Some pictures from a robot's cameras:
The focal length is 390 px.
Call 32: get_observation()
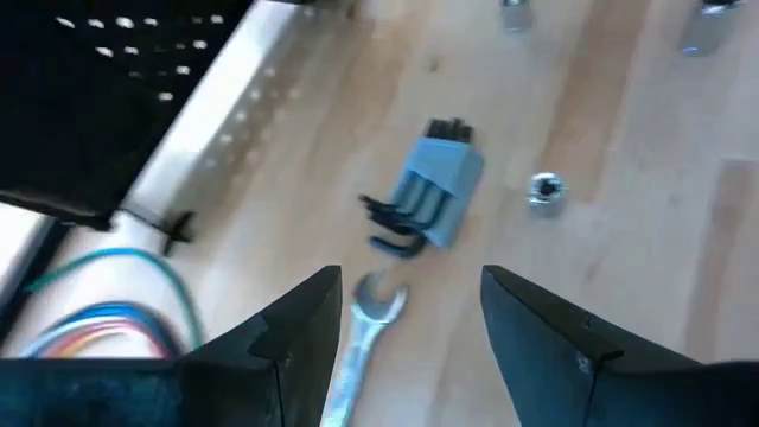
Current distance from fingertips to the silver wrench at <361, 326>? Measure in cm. 10.6
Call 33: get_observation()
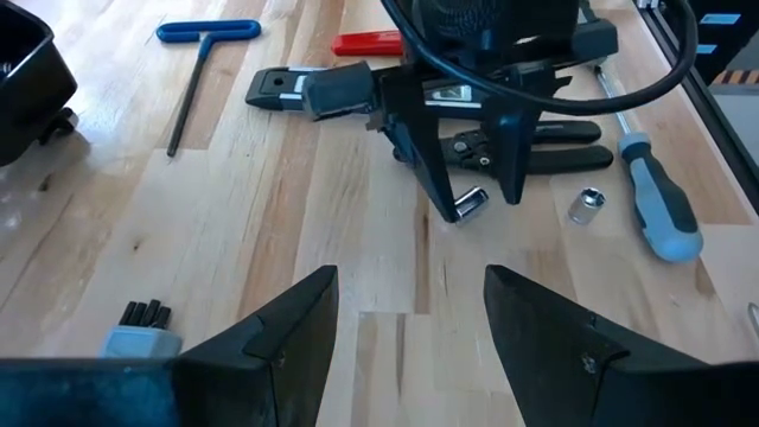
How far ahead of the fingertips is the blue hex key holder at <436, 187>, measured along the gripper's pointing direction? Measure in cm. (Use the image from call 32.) 10.2
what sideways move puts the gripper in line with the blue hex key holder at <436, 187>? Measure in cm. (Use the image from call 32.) right: 1.8
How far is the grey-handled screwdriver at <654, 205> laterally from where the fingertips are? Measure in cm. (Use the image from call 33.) right: 16.6
